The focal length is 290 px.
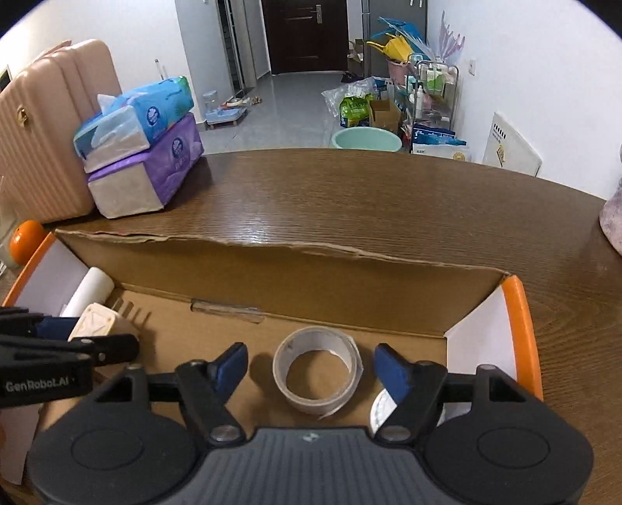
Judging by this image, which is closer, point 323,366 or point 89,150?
point 323,366

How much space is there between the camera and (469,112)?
46.26 inches

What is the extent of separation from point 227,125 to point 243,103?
0.36 meters

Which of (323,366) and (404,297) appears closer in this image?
(404,297)

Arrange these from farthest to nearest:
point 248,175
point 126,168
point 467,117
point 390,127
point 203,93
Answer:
1. point 203,93
2. point 390,127
3. point 467,117
4. point 248,175
5. point 126,168

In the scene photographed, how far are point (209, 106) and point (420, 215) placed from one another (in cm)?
287.6

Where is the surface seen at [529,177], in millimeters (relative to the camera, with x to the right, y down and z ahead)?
(289, -137, 288)

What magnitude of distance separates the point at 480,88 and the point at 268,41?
3.67 meters

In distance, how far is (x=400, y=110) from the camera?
167.7 cm

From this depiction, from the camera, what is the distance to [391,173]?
291mm

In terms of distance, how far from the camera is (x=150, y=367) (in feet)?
0.56

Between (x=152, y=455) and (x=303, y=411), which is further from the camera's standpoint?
(x=303, y=411)

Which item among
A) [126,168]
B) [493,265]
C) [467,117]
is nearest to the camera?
[493,265]

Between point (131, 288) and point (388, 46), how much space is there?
7.944ft

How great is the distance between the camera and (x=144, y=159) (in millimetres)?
232

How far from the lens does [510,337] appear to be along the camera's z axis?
0.340 ft

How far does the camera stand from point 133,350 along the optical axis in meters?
0.16

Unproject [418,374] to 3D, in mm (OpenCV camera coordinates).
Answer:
(34, 31, 86)

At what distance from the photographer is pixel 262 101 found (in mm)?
2784

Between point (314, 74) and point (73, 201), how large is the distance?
172.88 inches

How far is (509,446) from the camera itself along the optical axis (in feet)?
0.14

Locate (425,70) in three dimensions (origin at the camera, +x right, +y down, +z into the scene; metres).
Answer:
(0.626, -1.173, 1.211)

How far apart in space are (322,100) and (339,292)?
3.16 metres
